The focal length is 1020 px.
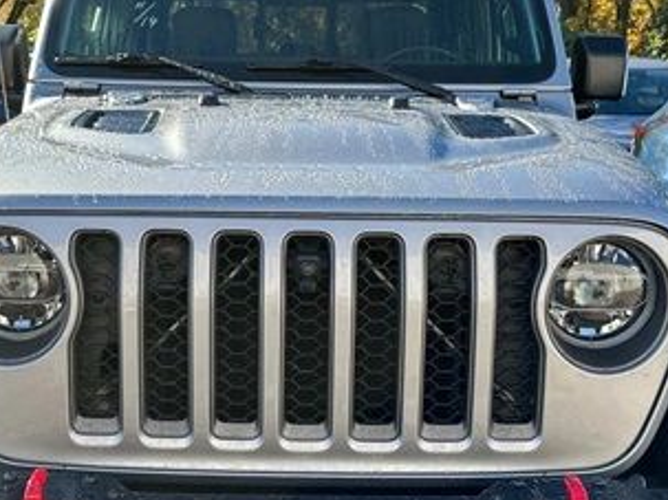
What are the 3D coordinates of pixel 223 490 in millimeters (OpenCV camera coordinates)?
(-231, 503, 2115)

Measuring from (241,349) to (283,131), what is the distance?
0.61 metres

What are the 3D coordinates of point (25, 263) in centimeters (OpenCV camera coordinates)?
(-60, 3, 198)

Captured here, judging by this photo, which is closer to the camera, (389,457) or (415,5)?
(389,457)

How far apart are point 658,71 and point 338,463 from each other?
10.1 meters

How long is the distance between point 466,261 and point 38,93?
1883 mm

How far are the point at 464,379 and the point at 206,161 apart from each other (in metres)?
0.70

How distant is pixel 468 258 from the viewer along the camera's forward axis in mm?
1986

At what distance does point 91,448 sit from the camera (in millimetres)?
2027

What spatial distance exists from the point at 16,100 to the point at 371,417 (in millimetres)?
2212

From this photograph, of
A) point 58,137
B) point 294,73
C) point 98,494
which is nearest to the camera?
point 98,494

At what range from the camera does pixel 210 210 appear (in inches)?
75.7

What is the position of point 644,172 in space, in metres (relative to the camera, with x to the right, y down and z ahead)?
(0.70, -0.17, 2.32)

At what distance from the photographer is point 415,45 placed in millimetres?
3538

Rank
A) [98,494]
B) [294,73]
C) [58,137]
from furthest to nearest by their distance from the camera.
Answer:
[294,73] > [58,137] > [98,494]

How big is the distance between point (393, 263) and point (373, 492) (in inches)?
19.3

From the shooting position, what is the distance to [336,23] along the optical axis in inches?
139

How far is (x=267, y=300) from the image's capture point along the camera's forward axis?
192cm

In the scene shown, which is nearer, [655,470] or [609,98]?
[655,470]

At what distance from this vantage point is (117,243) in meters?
1.95

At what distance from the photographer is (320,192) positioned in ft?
6.45

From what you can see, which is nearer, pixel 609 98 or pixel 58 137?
pixel 58 137

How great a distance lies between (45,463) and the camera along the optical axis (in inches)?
80.8
